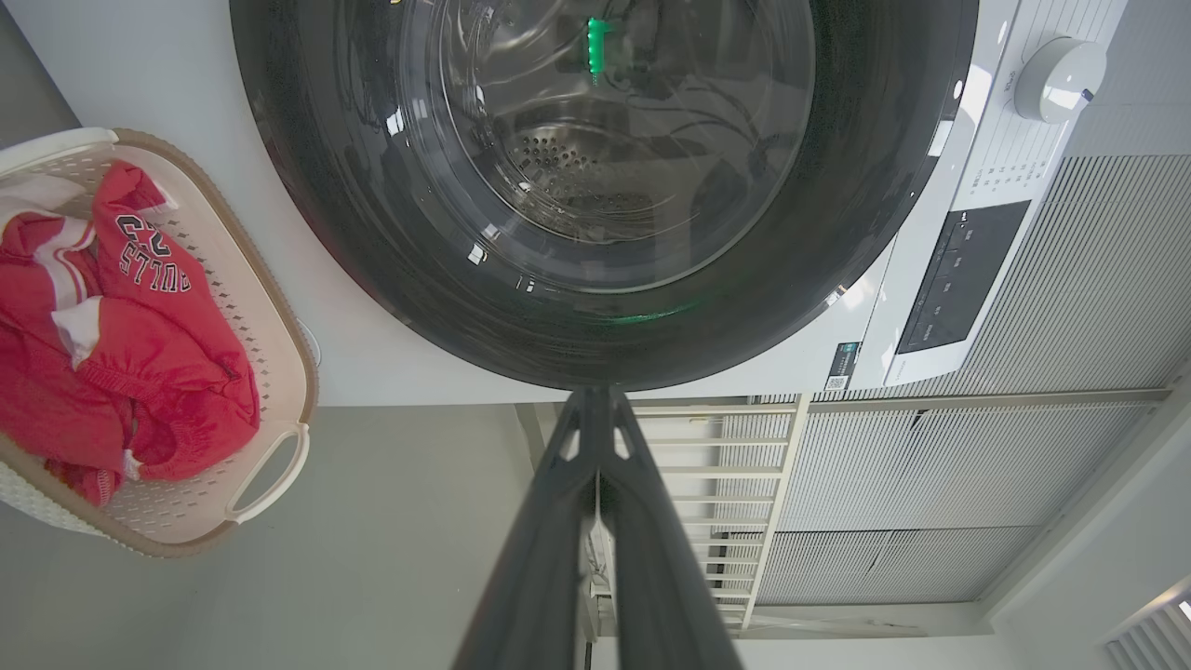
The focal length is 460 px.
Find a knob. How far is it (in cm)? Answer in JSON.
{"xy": [1061, 77], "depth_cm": 30.9}
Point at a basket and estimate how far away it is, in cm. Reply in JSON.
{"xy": [167, 517], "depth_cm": 33.4}
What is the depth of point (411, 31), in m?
0.328
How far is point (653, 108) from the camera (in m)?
0.372
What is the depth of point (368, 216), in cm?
36.2
